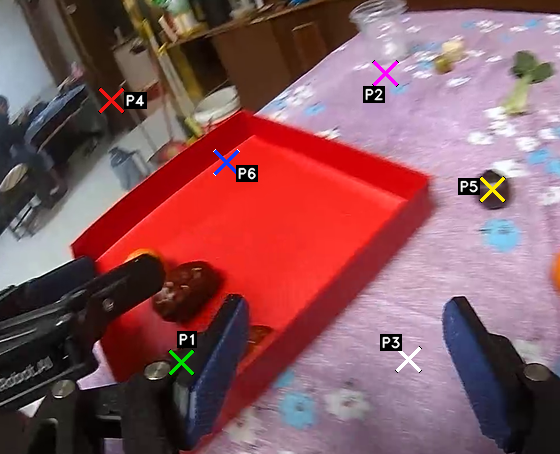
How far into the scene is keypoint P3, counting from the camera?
6.7 in
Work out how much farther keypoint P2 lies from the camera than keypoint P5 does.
8.7 in
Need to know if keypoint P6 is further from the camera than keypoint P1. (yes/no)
yes
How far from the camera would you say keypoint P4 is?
126.5 in
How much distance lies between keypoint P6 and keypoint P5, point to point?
10.3 in
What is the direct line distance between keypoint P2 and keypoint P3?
15.0 in
